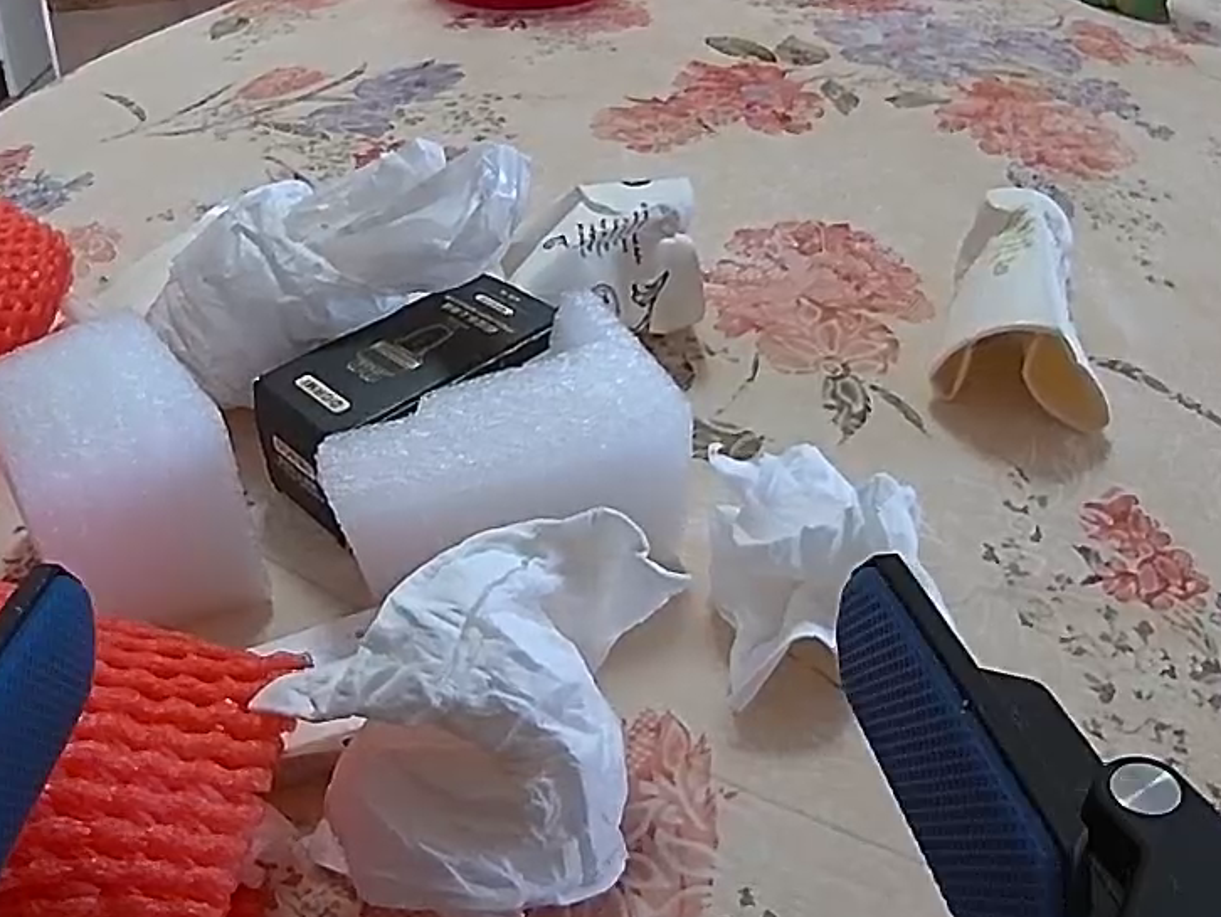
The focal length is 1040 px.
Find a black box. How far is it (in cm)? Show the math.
Location: (402, 352)
Edges: (272, 486), (495, 276)
Apparent size = √((495 - 272)² + (486 - 276)²) = 306 px
Real size ≈ 9.1 cm
Distance from the camera = focal length × real size / apparent size = 1040 × 9.1 / 306 = 30.9 cm
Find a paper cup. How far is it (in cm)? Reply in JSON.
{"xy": [1008, 320], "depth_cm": 28.6}
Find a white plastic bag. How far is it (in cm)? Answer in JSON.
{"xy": [343, 238], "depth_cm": 29.7}
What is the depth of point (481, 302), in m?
0.306
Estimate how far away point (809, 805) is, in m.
0.198
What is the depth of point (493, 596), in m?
0.173
